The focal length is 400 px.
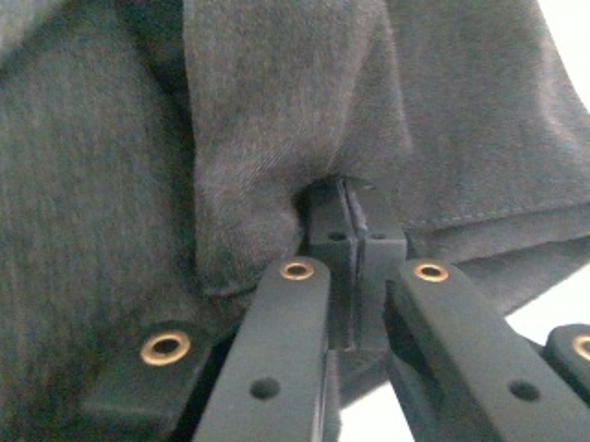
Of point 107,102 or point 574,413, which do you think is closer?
point 574,413

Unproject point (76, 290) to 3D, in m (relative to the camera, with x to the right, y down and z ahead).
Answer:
(-0.052, 0.017, 0.098)

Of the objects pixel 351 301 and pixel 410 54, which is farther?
pixel 410 54

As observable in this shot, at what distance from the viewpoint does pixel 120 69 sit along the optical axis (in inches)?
4.25

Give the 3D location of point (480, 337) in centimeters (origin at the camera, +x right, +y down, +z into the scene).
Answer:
(2.8, 1.8, 6.0)

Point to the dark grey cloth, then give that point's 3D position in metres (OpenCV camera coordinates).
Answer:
(107, 185), at (-0.047, -0.009, 0.102)

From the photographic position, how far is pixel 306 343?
6.0 cm

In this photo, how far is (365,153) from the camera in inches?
5.83

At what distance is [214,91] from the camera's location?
0.10m

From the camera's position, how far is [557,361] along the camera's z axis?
0.191 feet

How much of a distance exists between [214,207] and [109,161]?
0.095 ft

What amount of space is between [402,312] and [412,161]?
0.330ft

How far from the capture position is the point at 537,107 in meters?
0.17

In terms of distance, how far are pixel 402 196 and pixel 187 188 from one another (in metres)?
0.08

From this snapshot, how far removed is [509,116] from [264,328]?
154 millimetres

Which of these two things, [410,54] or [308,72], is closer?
[308,72]

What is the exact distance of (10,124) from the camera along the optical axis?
0.309 ft

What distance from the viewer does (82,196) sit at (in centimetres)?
9.9
